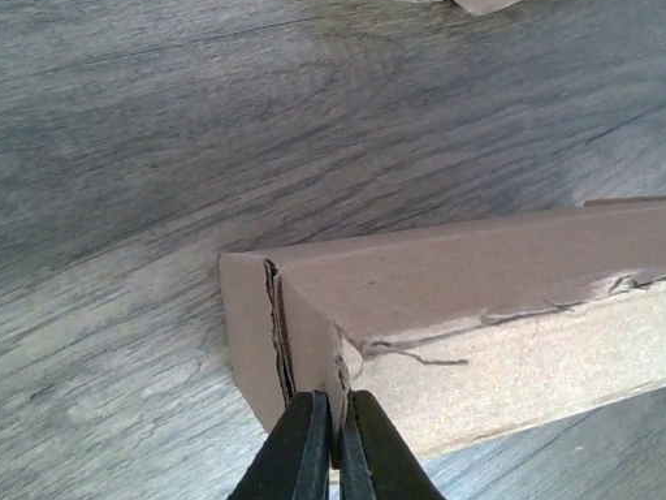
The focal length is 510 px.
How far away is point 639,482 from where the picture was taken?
10.21 inches

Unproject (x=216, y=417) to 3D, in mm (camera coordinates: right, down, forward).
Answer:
(-44, 63, 194)

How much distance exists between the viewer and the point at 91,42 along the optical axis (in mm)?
189

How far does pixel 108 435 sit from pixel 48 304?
0.05 meters

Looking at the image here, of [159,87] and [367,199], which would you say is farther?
[367,199]

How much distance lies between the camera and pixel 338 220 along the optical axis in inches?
8.52

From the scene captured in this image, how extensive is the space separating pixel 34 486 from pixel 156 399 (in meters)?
0.05

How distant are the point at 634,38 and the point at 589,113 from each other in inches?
2.40

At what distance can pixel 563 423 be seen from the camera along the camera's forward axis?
24.7 cm

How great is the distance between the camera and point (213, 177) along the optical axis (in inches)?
7.89

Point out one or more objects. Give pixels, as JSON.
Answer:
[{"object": "box", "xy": [493, 294]}]

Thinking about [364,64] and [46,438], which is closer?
[46,438]

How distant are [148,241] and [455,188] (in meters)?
0.14

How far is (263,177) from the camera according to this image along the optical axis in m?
0.21

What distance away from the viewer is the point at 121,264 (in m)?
0.19

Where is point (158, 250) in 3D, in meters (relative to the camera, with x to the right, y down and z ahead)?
(-0.066, 0.000, 0.191)

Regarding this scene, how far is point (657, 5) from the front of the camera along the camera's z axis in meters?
0.29
